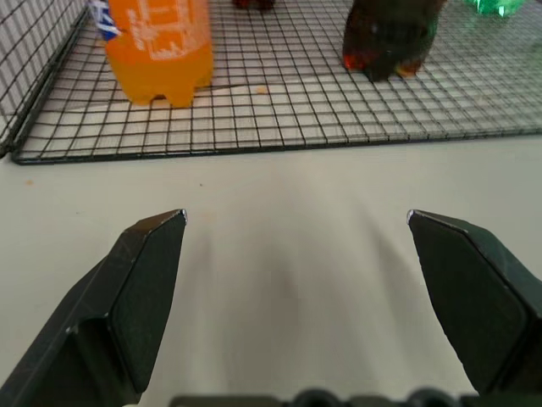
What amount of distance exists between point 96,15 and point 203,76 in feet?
0.203

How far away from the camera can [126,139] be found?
0.641ft

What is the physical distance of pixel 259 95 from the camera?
23.2 cm

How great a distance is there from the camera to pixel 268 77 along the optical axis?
0.248m

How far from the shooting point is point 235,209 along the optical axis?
0.166 m

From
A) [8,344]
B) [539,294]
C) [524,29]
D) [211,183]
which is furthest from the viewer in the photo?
[524,29]

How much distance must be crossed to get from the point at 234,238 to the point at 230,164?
50mm

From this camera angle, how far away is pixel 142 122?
0.205 meters

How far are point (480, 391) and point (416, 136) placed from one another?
0.548 ft

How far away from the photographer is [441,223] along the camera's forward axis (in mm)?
87

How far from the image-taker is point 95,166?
183mm

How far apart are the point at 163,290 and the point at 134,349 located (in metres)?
0.018

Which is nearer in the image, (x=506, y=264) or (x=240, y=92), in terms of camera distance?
(x=506, y=264)

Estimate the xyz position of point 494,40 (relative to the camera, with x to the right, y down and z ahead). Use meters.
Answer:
(0.209, -0.154, 0.309)

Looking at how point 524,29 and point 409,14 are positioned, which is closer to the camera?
point 409,14

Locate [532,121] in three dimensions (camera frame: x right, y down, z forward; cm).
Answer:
(17.8, -5.7, 22.4)

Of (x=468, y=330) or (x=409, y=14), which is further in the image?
(x=409, y=14)

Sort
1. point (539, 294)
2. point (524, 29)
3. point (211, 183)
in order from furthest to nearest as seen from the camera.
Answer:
1. point (524, 29)
2. point (211, 183)
3. point (539, 294)

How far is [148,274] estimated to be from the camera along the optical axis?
0.241 feet

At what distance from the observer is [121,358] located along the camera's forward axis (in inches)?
2.46

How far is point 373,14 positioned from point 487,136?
105 mm

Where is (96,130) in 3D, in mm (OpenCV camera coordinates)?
(-105, -45, 201)

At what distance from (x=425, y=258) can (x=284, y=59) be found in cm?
21.6
